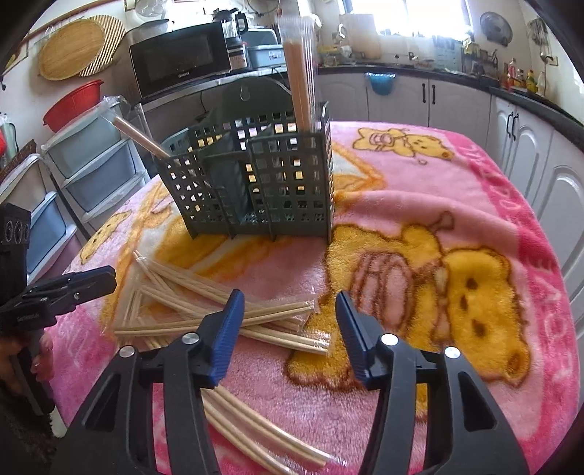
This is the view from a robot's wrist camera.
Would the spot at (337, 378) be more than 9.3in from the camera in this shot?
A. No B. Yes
A. No
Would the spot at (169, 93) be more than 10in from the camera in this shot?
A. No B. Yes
B. Yes
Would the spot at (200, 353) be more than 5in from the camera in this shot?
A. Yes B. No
B. No
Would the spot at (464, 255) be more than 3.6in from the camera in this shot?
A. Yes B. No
A. Yes
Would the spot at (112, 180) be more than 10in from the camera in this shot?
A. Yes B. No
A. Yes
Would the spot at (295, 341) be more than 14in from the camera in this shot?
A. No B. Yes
A. No
